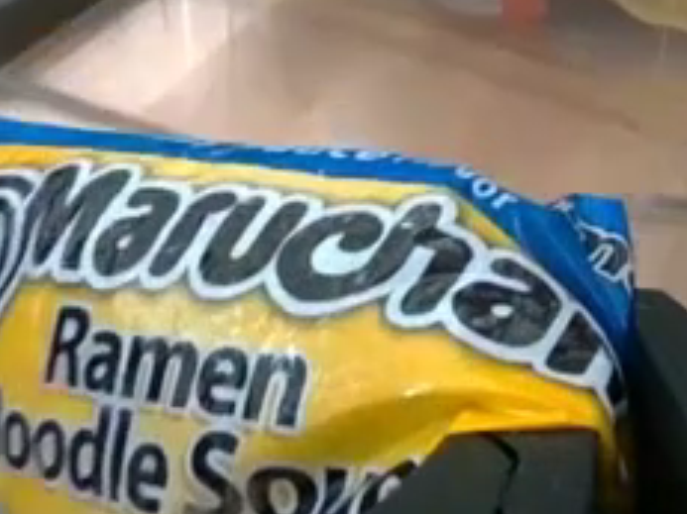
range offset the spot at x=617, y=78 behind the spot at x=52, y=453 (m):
0.207
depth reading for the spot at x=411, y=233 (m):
0.093
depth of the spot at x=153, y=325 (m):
0.099
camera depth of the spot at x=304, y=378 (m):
0.091
